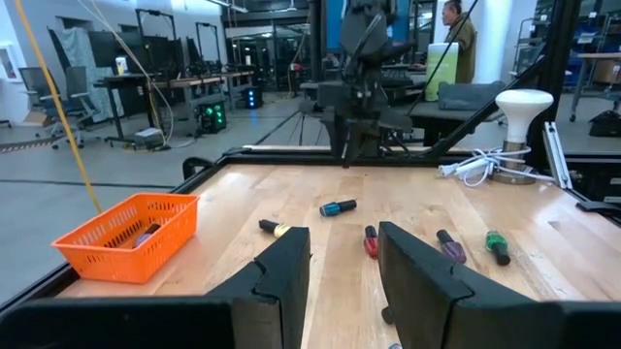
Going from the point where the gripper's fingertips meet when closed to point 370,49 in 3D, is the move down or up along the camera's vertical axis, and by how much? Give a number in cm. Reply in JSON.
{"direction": "up", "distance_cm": 17.7}

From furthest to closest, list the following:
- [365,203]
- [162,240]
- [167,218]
[365,203]
[167,218]
[162,240]

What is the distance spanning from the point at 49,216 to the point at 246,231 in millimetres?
2479

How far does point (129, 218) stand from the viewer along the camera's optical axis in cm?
46.5

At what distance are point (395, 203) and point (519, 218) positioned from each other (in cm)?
19.4

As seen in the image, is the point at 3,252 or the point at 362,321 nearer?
the point at 362,321

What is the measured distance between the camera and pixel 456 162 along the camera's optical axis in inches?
28.38

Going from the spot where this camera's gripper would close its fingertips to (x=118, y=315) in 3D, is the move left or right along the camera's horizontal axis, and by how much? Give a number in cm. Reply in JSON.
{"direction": "left", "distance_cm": 3.3}

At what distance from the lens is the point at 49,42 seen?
374.8cm

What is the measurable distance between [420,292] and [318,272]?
327 millimetres

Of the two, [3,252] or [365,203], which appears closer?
[365,203]

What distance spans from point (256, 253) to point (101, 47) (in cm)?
441.1

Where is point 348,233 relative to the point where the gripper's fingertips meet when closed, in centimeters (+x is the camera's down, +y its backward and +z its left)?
(6.4, -36.1, -4.3)

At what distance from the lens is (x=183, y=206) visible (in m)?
0.47

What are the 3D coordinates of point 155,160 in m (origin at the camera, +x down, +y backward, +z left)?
(-0.174, -3.175, 1.598)

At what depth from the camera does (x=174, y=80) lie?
3562 millimetres

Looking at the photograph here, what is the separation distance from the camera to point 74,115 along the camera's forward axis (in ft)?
12.66

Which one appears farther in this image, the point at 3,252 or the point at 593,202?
the point at 3,252

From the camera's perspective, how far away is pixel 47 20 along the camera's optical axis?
3.69 m

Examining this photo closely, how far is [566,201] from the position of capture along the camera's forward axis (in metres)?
0.54

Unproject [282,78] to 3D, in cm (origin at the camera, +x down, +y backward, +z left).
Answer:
(-145.9, -459.7, 44.4)

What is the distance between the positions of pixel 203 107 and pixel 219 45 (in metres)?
1.15

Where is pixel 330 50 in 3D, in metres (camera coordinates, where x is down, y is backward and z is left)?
(-0.516, -1.276, -0.070)

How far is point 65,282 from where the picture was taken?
1.211 feet

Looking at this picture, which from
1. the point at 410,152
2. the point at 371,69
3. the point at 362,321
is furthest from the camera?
the point at 410,152

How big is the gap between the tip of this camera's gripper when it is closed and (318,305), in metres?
0.25

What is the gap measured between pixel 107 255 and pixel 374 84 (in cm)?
39.9
